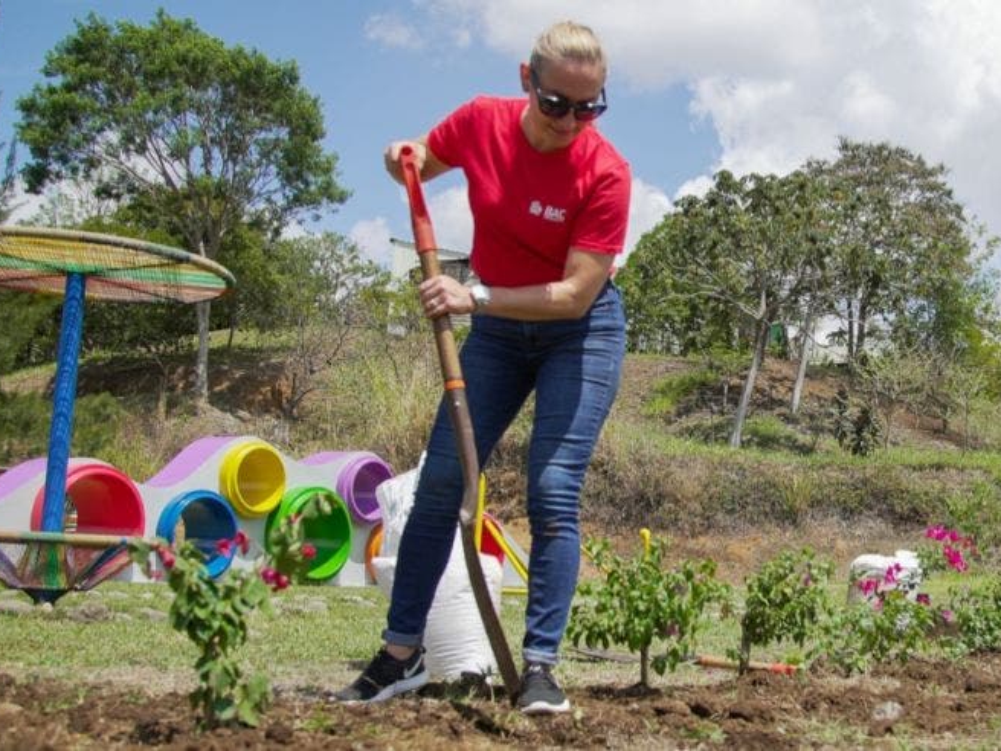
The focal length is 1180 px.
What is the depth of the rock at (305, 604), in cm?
766.4
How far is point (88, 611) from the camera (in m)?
6.18
